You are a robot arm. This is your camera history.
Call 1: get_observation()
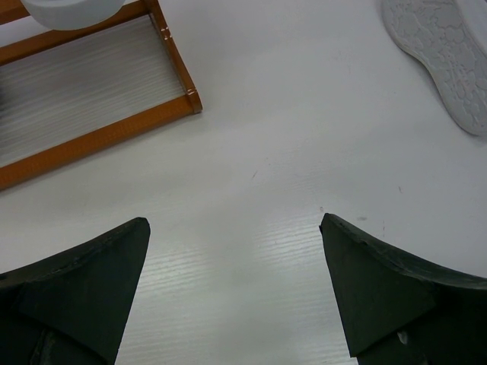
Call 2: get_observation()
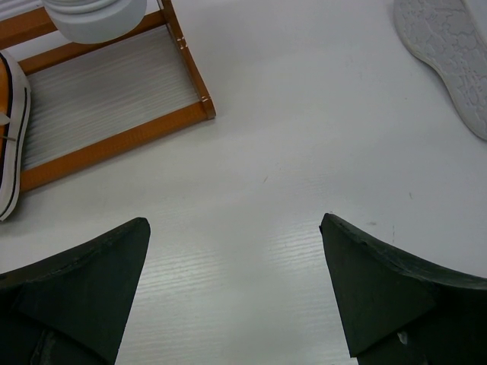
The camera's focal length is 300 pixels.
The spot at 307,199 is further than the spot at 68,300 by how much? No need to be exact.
Approximately 25 cm
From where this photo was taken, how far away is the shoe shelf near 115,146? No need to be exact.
Approximately 35 cm
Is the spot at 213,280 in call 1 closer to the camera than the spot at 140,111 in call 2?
Yes
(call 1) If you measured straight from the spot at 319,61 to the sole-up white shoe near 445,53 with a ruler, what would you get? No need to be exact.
Approximately 14 cm
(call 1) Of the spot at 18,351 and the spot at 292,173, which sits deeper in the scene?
The spot at 292,173
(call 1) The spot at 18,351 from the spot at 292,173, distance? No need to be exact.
Approximately 29 cm
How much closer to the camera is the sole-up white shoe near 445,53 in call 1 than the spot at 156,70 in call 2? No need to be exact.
7 cm
